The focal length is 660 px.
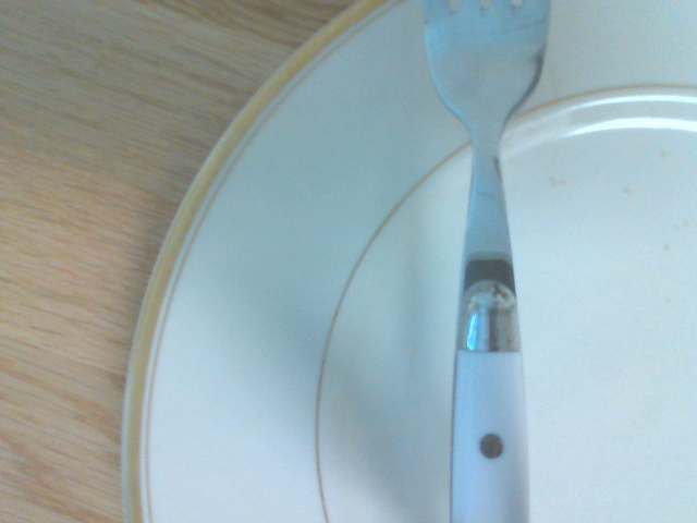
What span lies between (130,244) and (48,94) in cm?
4.9

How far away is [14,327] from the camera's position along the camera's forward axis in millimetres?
185

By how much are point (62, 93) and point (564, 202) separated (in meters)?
0.143

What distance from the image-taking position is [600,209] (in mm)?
176

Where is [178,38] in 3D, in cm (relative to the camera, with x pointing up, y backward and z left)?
(6.2, -19.1, 4.9)

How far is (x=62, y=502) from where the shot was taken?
0.182 meters

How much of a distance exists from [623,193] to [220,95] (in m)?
0.114

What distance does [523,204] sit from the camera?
0.580ft

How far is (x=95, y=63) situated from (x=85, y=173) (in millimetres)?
32

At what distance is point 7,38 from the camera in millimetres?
193

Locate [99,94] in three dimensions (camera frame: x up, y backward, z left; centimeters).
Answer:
(4.6, -19.0, 7.1)

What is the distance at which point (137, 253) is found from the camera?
0.614 ft

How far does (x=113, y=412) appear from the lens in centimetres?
18.2

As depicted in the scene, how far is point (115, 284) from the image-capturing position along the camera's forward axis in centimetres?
18.5

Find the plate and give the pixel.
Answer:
(273, 328)

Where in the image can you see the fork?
[487,328]
